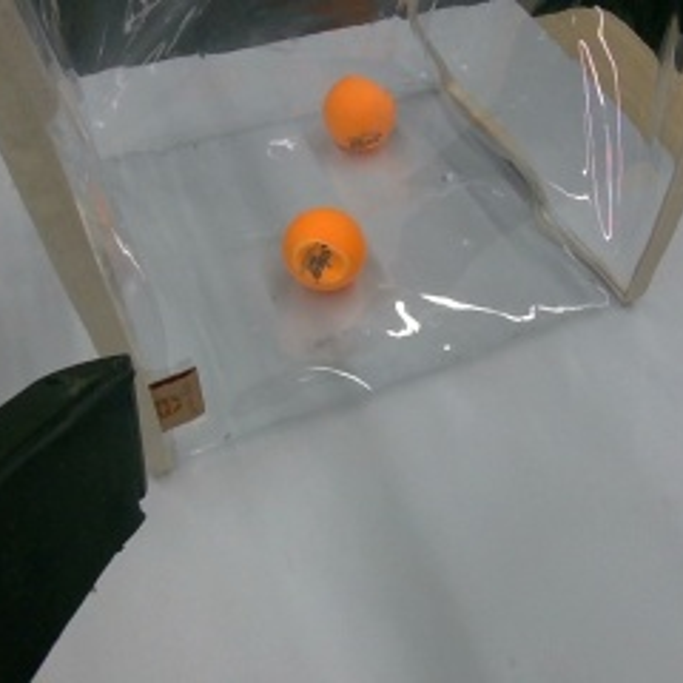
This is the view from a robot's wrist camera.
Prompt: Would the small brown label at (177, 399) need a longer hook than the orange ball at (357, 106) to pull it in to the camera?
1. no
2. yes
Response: 1.

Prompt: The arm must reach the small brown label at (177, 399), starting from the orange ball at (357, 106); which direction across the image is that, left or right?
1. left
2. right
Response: 1.

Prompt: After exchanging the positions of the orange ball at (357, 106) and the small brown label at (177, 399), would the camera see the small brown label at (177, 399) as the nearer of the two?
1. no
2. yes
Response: 1.

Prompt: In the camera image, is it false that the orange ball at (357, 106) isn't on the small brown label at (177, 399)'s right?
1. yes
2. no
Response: 1.

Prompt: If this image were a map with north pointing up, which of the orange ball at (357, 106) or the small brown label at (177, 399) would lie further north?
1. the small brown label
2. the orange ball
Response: 2.

